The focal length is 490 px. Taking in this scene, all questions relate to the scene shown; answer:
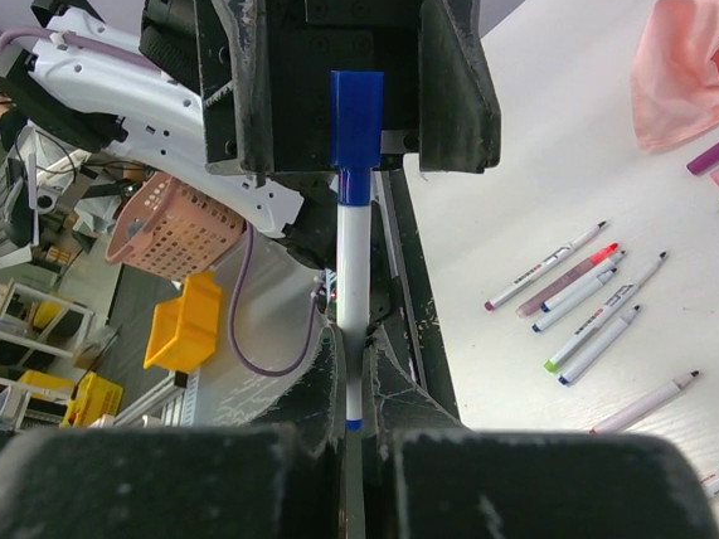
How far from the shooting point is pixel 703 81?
41.8cm

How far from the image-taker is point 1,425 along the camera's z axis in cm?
307.2

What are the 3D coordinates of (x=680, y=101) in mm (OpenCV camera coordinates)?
(272, -142, 412)

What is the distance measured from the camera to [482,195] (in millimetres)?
567

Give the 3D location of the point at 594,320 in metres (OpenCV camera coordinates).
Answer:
(0.194, 0.042, 0.401)

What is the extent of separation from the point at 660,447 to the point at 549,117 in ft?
1.88

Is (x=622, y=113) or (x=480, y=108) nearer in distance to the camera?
(x=480, y=108)

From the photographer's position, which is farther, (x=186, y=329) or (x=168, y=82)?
(x=186, y=329)

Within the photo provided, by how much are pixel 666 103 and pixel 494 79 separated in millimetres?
269

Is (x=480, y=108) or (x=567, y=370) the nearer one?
(x=480, y=108)

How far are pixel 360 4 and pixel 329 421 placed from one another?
0.437 feet

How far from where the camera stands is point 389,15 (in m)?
0.16

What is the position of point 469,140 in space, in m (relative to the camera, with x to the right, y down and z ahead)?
(0.026, -0.031, 0.117)

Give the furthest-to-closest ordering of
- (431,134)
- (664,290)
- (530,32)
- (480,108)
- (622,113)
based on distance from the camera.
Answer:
(530,32)
(622,113)
(664,290)
(431,134)
(480,108)

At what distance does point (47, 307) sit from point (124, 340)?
1221mm

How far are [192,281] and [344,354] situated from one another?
84.6cm

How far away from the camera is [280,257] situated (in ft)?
2.79

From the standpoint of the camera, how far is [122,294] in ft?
14.31

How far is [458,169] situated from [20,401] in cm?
397.8

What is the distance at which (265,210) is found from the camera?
53.0 centimetres

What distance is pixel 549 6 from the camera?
623mm

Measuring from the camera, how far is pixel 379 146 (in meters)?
0.12

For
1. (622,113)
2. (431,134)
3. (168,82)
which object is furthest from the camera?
(622,113)
